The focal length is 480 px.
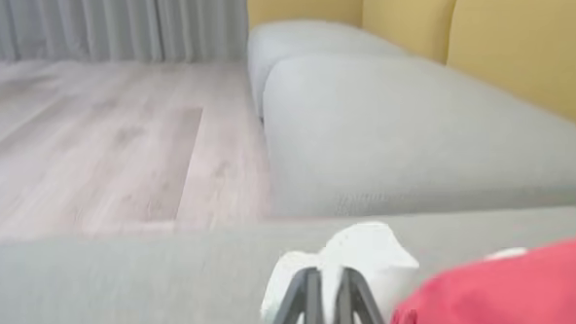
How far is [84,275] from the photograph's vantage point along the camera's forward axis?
13.99 inches

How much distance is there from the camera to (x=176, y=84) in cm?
288.8

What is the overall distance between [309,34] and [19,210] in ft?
4.152

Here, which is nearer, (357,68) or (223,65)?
(357,68)

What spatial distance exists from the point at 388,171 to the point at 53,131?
1.743 meters

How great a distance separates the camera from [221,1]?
11.869 feet

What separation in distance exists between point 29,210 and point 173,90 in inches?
59.35

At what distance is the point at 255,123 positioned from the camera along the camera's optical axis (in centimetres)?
214.5

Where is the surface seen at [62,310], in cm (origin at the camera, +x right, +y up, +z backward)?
(-15.0, -9.9, -31.5)

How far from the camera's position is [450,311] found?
0.206m

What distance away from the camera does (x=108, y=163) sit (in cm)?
165.6

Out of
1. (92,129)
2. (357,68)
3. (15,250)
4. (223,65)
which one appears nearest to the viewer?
(15,250)

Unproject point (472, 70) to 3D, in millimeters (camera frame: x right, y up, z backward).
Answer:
(558, 275, -1456)

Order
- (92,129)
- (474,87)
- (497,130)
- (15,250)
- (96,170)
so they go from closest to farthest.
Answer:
(15,250) < (497,130) < (474,87) < (96,170) < (92,129)

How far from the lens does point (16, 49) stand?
3.599 meters

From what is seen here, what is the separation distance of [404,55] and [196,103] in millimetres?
1211

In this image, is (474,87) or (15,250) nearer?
(15,250)

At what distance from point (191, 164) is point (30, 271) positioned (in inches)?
51.35

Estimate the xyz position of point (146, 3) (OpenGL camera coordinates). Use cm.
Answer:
(-96.5, 107.3, -356.6)

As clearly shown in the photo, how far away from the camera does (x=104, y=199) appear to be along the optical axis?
1383 millimetres

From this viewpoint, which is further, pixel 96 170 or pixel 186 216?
pixel 96 170

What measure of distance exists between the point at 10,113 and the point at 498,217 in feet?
7.623

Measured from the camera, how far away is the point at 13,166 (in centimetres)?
163.2
